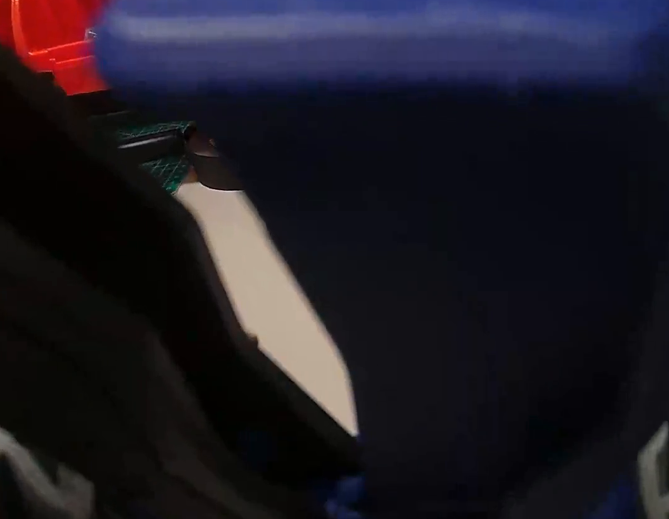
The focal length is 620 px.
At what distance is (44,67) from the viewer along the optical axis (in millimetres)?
376

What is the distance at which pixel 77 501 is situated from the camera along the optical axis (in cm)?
7.1

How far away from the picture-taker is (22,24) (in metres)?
0.368

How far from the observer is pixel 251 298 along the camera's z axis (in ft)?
0.973

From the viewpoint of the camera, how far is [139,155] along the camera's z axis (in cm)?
50.0
